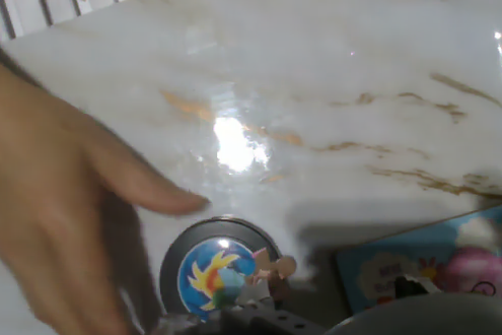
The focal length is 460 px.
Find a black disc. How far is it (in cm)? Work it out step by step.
Position in the image: (215, 247)
Edge pixels: (163, 301), (254, 225)
Apparent span = √((254 − 163)² + (301 − 225)²) = 119 px
Real span ≈ 6.8 cm
Distance = focal length × real span / apparent span = 460 × 6.8 / 119 = 26.3 cm
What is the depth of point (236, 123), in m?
0.29
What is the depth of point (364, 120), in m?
0.29
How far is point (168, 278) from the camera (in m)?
0.27
